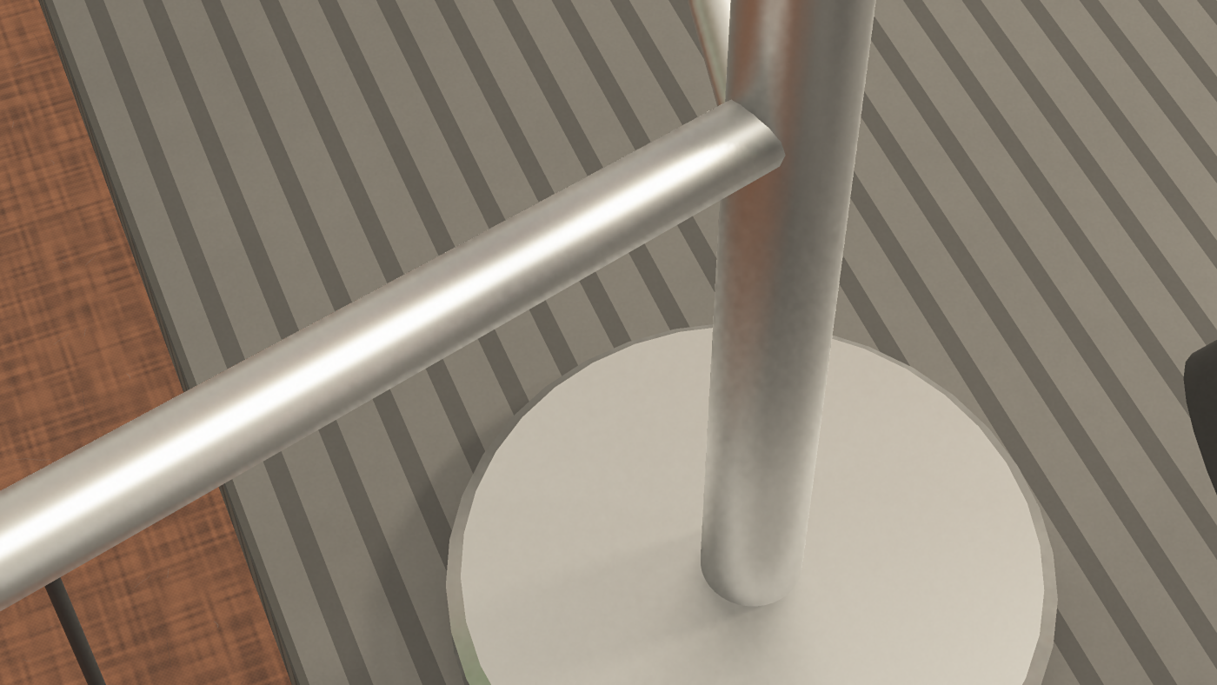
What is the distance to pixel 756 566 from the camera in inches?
15.80

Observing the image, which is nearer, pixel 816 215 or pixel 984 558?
pixel 816 215

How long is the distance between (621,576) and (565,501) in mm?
20

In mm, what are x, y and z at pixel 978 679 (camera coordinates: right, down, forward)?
(68, 62, 404)

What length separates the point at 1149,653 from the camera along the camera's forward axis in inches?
16.65

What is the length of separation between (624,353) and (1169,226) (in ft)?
0.420

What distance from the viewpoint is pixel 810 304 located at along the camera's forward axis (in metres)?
0.338

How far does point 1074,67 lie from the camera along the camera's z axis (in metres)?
0.511

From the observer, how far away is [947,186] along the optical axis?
490 millimetres

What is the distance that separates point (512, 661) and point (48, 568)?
0.176 meters

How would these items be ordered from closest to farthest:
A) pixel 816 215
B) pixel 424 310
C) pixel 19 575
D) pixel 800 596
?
pixel 19 575
pixel 424 310
pixel 816 215
pixel 800 596

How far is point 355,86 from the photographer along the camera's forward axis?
1.669 ft

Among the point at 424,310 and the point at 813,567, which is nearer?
the point at 424,310

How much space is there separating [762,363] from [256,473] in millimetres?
140

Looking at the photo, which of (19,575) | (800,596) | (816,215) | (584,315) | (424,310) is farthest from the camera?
(584,315)

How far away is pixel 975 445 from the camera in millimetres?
434

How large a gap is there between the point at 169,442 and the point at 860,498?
0.204m

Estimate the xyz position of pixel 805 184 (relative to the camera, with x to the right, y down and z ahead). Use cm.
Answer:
(2.8, -2.2, 31.3)

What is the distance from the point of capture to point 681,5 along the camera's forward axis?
523mm

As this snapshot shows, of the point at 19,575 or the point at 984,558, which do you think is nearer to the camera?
the point at 19,575

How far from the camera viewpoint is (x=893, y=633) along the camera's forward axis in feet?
1.345

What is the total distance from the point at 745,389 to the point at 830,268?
32 millimetres

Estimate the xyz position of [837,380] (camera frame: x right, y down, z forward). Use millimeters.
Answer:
(46, 8, 443)
